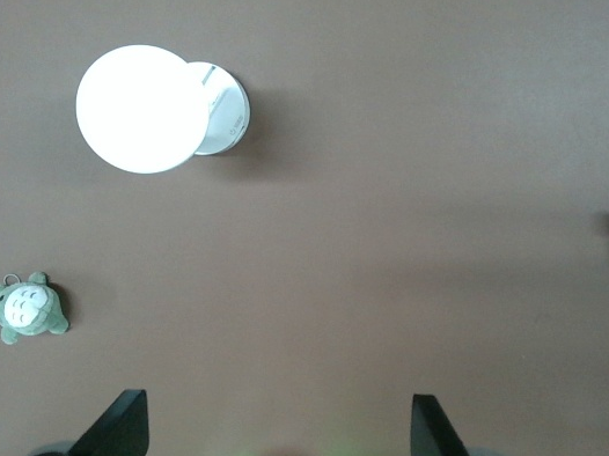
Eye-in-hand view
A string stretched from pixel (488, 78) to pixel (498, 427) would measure 53.5cm.
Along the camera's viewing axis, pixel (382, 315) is 67.3cm out.
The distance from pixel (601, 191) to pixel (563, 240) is 8.3cm.
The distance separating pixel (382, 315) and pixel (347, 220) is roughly 15.5cm.
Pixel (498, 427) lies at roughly 70.2cm from the camera.
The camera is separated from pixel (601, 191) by 62.6cm.
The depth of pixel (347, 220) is 64.8cm.
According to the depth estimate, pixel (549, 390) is 68.6cm from the camera.
